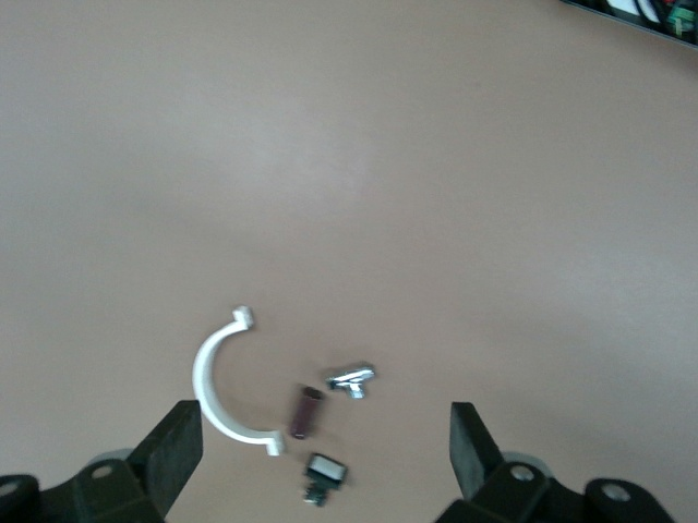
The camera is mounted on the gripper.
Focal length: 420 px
point (539, 442) depth - 51.4 centimeters.
depth at point (34, 366) - 63.3 centimeters.
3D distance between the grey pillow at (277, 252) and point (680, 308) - Grey pillow not found.
viewer distance to the white clip - 56.8 centimeters.
